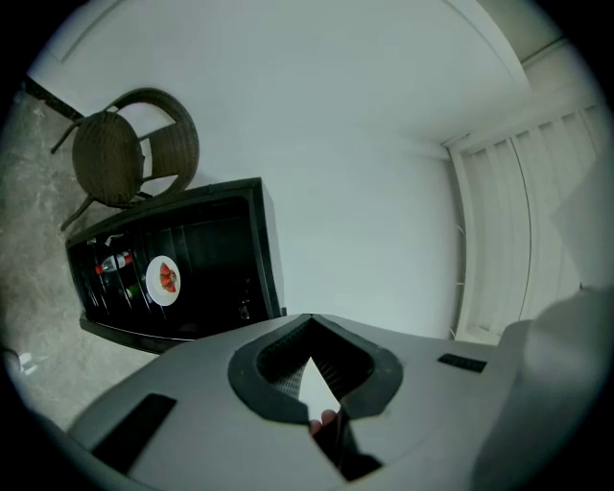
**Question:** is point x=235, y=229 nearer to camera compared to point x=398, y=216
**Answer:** Yes

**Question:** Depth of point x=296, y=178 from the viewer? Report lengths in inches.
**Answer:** 32.6 in

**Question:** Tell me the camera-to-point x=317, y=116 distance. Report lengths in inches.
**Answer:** 28.2 in

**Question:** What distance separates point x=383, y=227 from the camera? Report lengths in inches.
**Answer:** 37.2 in

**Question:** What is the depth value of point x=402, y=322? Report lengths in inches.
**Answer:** 40.7 in

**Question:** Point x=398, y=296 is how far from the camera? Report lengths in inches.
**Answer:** 39.6 in

